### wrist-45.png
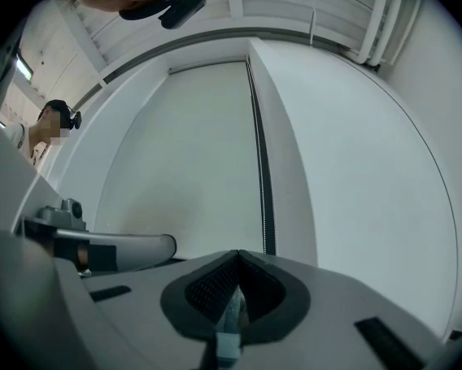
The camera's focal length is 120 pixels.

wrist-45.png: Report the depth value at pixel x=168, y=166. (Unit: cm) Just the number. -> 43.5
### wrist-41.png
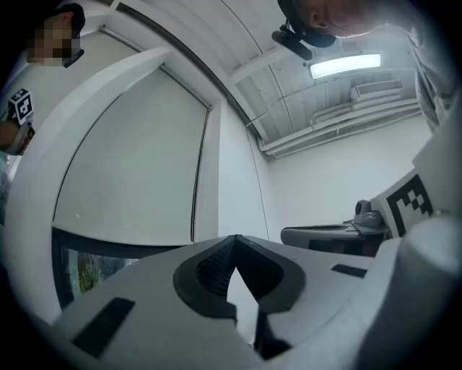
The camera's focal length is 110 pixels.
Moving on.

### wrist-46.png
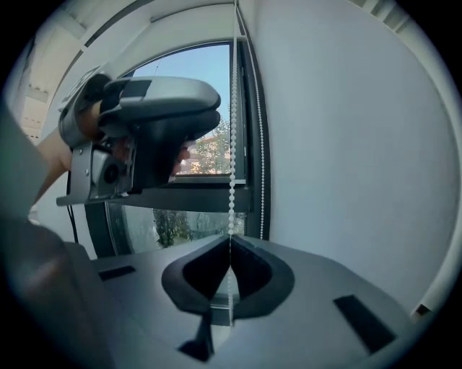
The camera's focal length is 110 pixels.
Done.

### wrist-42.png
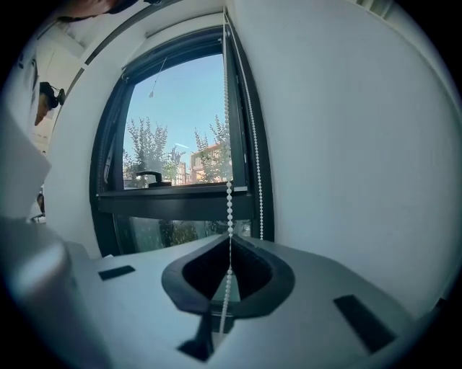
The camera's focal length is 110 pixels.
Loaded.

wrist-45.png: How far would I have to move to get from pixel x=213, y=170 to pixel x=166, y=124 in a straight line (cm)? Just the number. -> 37.3
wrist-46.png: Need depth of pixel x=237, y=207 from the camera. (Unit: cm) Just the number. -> 27.0
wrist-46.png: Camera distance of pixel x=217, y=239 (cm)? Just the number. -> 9.0
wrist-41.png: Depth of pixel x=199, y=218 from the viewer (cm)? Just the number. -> 67.0
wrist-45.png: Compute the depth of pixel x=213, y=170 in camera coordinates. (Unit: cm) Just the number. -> 40.7
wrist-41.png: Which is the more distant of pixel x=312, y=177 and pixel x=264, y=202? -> pixel x=312, y=177
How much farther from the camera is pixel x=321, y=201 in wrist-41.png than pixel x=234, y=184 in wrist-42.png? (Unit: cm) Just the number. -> 120.9
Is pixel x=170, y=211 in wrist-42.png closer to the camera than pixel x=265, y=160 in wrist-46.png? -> nope
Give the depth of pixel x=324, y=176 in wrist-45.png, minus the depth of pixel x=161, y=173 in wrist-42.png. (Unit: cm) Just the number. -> -26.0
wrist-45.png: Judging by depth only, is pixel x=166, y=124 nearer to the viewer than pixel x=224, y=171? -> nope
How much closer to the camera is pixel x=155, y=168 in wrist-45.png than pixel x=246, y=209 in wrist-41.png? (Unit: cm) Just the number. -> 44.1
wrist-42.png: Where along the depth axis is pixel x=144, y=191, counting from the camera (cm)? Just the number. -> 28.5
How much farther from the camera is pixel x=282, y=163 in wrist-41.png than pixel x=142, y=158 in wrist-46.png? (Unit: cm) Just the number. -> 199.1
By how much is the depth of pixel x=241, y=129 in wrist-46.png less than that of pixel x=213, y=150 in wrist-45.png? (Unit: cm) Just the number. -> 18.7
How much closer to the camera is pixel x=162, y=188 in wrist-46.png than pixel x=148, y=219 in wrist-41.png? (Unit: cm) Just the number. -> 17.3
